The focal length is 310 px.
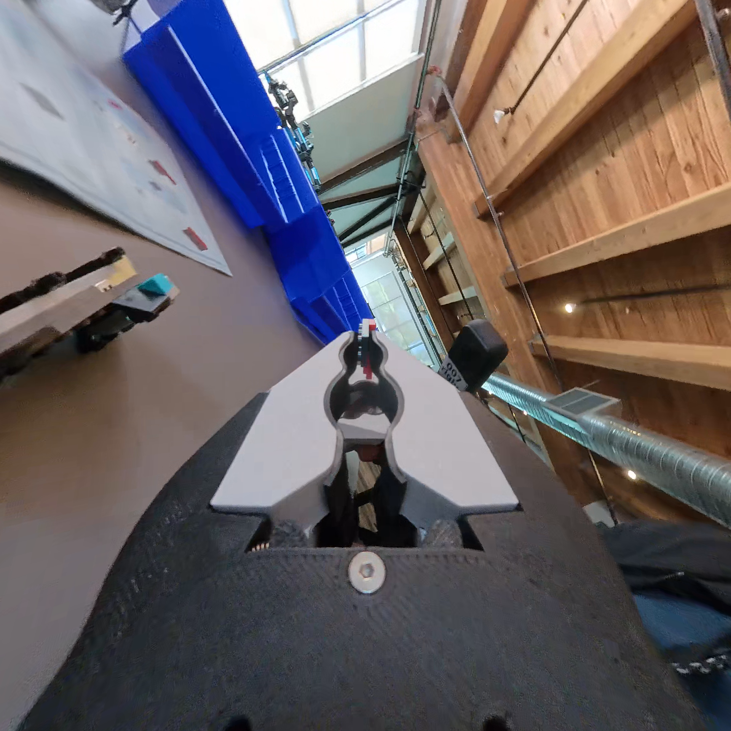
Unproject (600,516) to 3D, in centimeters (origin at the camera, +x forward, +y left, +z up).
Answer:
(497.5, -380.7, -244.2)

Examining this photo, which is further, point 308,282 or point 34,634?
point 308,282

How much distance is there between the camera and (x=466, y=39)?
3.517 metres

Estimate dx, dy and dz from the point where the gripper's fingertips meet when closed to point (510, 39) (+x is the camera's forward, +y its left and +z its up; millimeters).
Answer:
(3016, -1500, 3356)

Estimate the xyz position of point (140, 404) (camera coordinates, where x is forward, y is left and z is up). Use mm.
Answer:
(126, 92, -16)

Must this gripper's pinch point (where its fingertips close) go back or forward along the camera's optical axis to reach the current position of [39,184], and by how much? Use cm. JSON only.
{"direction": "back", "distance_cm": 2.6}

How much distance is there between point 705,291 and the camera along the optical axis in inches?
97.86

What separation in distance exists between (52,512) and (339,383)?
0.085m

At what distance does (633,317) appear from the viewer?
3268 millimetres

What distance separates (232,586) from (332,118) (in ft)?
17.091

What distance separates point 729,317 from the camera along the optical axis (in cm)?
240.8

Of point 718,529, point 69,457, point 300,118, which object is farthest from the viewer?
point 300,118

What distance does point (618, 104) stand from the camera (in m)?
2.485

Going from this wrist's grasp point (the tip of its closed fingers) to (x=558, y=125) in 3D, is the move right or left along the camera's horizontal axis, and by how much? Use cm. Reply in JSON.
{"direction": "right", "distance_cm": 172.4}

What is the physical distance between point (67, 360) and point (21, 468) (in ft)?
0.129

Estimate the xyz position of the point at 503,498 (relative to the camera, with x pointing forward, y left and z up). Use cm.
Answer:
(6.5, -3.0, -2.8)

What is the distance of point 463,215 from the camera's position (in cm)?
493.1

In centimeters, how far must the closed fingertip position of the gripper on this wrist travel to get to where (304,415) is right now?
7.4

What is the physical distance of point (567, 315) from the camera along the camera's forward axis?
14.079 ft

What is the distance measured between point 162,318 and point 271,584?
0.159 metres

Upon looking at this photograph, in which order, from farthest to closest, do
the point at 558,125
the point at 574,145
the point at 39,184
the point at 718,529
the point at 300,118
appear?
the point at 300,118 > the point at 574,145 > the point at 558,125 > the point at 718,529 > the point at 39,184

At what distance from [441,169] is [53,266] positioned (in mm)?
5788

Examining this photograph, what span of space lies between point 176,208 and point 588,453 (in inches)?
243.40

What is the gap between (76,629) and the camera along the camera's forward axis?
0.254 feet

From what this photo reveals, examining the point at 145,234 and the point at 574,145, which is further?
the point at 574,145

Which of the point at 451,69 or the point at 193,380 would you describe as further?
the point at 451,69

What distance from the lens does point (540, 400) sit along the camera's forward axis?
4.063 meters
